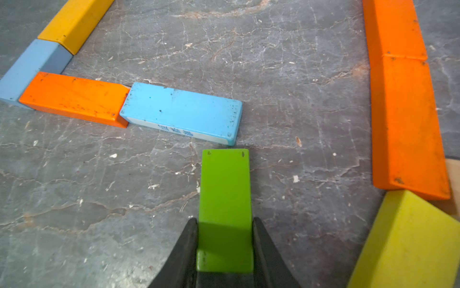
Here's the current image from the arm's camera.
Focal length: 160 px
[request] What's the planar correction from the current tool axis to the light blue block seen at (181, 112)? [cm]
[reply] You'd move 3.3 centimetres left and 5.3 centimetres up.
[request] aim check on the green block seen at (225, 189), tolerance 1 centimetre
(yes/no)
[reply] No.
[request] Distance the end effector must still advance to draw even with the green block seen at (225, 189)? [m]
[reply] 0.008 metres more.
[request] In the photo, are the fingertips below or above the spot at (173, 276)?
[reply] In the photo, the fingertips are above the spot at (173, 276).
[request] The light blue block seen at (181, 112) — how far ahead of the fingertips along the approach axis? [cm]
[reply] About 4.8 centimetres, forward only.
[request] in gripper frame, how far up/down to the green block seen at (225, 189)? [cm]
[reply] It's 2.2 centimetres up in the gripper's frame.
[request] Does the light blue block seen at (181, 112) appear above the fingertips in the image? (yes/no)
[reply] Yes.
